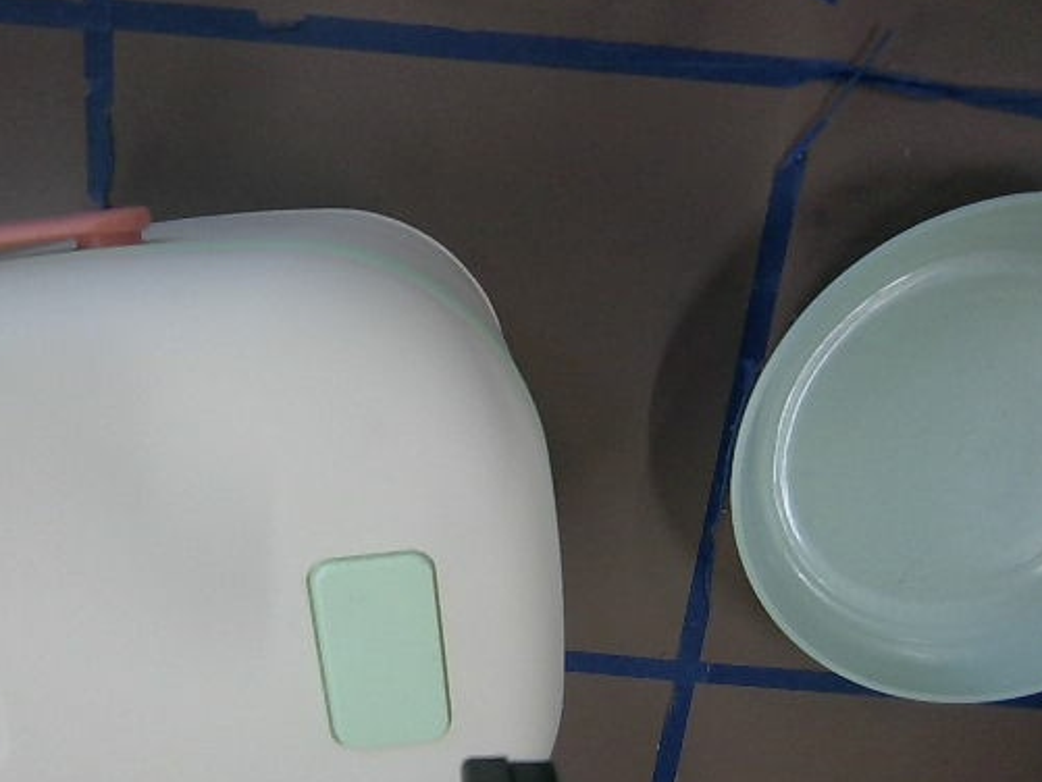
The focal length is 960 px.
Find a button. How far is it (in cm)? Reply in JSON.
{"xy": [379, 652], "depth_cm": 19.7}
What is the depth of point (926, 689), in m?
0.386
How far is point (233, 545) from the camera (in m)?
0.191
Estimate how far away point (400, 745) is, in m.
0.206
